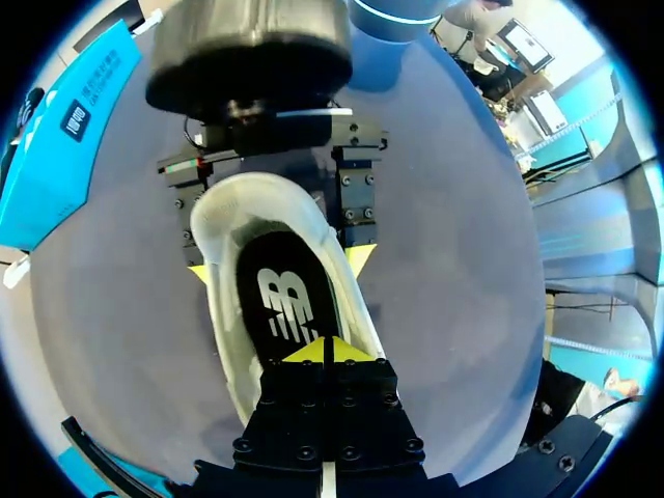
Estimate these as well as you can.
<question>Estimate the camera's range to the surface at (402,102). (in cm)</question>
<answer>about 21.4 centimetres</answer>
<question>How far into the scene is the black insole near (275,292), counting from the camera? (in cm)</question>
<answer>about 13.4 centimetres</answer>
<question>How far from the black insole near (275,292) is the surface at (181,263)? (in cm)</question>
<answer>about 10.3 centimetres</answer>
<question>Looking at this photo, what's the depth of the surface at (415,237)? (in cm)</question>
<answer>about 19.5 centimetres</answer>
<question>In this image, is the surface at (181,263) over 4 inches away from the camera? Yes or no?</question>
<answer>yes</answer>
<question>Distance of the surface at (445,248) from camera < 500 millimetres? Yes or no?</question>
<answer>yes</answer>
